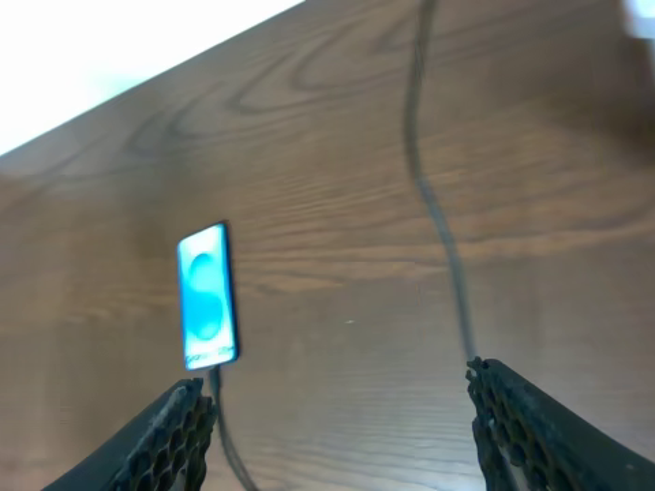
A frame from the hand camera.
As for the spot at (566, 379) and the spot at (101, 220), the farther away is the spot at (101, 220).
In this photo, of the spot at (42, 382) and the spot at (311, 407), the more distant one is the spot at (42, 382).
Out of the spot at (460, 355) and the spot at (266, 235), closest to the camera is the spot at (460, 355).
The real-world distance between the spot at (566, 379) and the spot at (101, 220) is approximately 61.2 cm.
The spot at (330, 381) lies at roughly 41.1 cm from the camera.
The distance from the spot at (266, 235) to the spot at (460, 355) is 23.6 cm.
